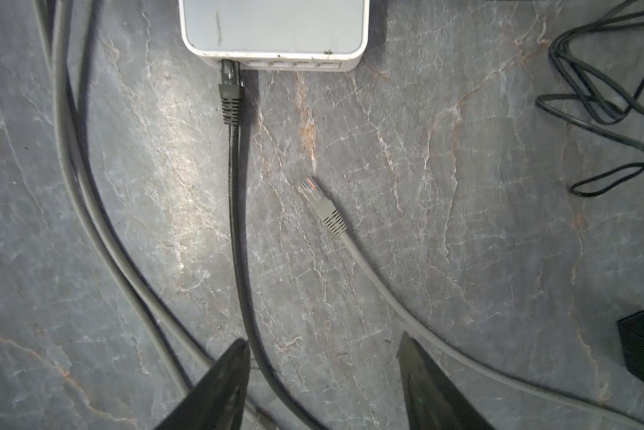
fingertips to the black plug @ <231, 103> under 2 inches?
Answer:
No
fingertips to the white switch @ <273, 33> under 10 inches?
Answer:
Yes
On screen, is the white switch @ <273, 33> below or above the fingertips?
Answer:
Above
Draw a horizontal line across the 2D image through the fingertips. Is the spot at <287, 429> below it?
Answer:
Yes
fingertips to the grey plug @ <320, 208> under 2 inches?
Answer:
No
